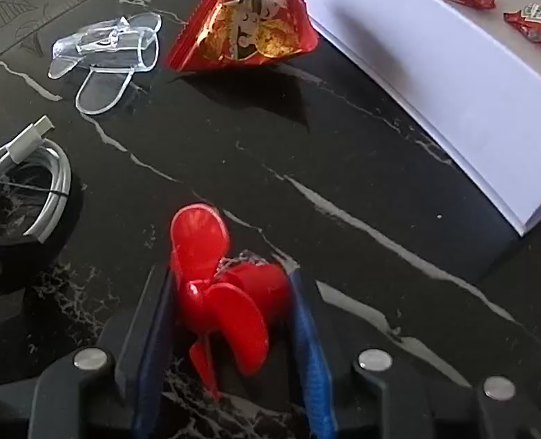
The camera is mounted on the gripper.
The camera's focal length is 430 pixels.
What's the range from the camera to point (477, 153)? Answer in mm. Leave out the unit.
158

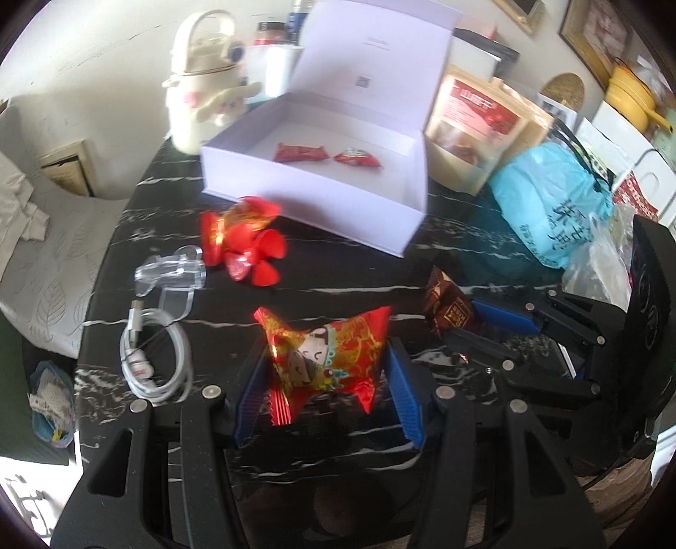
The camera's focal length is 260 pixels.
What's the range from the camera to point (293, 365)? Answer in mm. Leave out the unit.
99

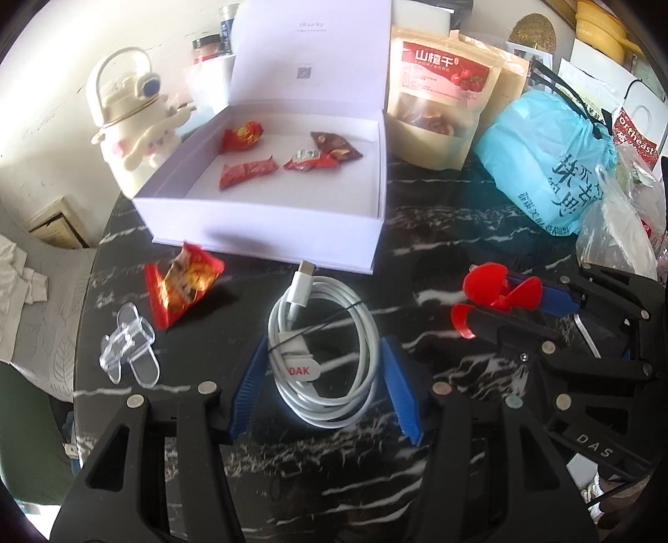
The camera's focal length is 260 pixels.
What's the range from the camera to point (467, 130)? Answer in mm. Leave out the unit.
263

